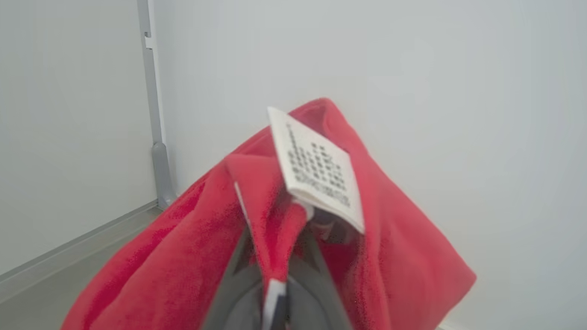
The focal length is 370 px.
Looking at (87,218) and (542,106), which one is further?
(87,218)

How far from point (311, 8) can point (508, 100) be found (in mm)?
324

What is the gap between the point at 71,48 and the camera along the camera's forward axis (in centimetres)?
69.8

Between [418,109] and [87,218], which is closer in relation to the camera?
[418,109]

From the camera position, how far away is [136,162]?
93.9 centimetres

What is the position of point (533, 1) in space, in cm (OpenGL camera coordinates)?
(28.7, 19.6, -45.0)

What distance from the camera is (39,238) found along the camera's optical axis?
0.784m

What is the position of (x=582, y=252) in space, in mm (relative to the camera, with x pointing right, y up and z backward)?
(393, -119, -525)

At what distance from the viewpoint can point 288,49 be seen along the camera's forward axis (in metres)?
0.655

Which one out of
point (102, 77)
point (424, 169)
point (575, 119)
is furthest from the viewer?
point (102, 77)

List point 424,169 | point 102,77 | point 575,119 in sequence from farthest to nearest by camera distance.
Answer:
point 102,77, point 424,169, point 575,119

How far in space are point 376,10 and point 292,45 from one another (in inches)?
6.25

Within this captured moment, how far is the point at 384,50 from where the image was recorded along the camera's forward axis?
56.8cm

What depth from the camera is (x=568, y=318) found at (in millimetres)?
567

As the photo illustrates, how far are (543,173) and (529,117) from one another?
0.081 m

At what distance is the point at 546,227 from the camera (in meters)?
0.538

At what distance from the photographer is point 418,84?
559 millimetres

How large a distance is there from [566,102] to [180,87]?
711 mm

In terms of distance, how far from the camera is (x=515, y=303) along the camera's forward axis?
1.981 feet

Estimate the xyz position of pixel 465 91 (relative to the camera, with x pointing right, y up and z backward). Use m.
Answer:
(0.238, 0.102, -0.530)

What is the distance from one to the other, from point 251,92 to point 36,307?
1.975 ft

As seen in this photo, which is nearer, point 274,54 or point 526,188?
point 526,188

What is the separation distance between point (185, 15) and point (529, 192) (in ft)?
2.266
